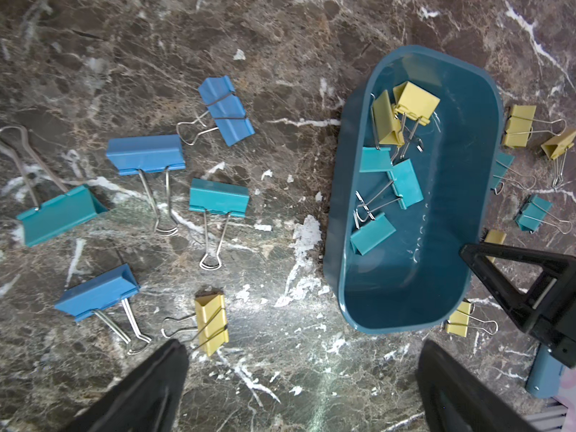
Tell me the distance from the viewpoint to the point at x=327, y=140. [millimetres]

255 mm

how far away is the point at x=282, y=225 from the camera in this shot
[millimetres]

257 mm

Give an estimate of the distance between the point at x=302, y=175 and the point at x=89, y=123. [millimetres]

183 mm

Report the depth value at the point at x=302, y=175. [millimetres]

254 mm

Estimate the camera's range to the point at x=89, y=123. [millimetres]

200 mm

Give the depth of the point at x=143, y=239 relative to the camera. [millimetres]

224 mm

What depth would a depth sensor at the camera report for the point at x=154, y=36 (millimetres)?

201 mm

